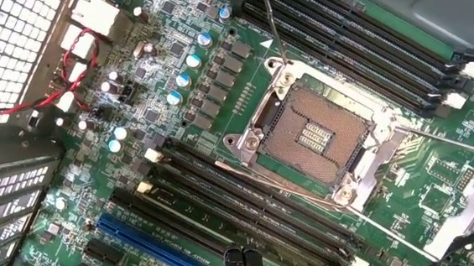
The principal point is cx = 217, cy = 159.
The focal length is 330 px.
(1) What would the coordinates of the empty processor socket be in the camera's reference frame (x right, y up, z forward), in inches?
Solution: [2.5, 0.6, 8.5]
